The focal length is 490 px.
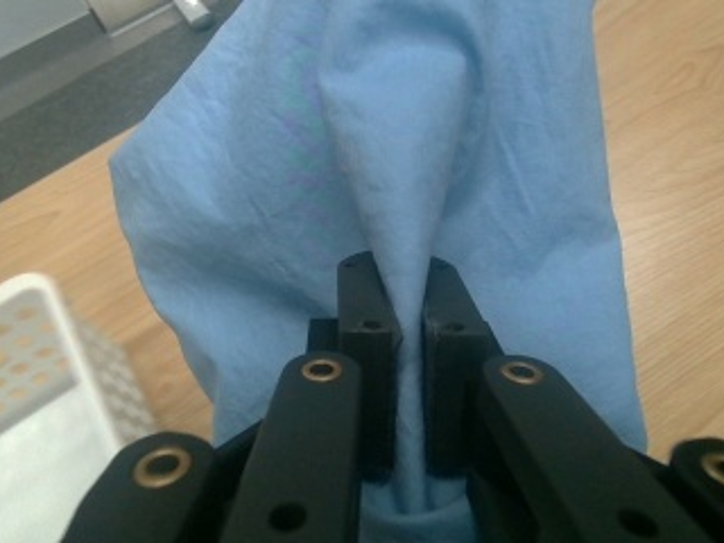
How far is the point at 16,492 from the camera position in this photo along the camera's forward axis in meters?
0.253

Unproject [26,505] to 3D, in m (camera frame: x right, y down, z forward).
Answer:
(-0.175, 0.122, 0.249)

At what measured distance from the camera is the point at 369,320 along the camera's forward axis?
82 millimetres

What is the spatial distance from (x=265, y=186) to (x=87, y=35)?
1684 mm

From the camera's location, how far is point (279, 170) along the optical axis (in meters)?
0.120

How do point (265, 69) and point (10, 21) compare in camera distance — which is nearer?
point (265, 69)

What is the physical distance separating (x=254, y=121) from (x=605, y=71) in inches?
11.60

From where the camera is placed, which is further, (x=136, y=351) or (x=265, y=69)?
(x=136, y=351)

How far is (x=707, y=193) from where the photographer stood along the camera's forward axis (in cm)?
28.0

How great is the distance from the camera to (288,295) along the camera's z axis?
0.120 meters

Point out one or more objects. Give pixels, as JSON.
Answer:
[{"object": "blue cloth", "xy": [378, 159]}]

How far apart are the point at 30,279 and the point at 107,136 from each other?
47.80 inches

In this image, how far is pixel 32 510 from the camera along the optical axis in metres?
0.248

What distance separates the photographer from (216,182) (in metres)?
0.123

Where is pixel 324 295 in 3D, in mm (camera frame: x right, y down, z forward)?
(-9, 6, 117)

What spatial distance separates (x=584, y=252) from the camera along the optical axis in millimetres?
131

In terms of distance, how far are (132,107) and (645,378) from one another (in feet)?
4.571

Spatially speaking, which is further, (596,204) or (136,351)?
(136,351)
